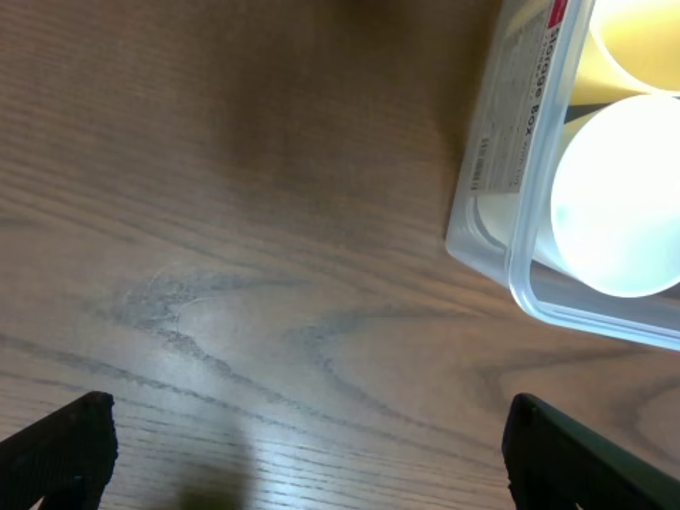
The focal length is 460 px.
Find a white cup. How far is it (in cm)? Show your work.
Pixel: (635, 210)
Edge pixels: (613, 295), (666, 97)
Apparent span = sqrt((666 - 613)**2 + (295 - 97)**2) = 205 px
Real span ~ 7.7 cm
Distance = focal length * real span / apparent span = 460 * 7.7 / 205 = 17.3 cm
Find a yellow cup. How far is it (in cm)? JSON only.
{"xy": [666, 47], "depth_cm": 19.2}
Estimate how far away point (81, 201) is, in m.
0.24
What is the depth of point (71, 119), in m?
0.23
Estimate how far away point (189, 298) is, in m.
0.25
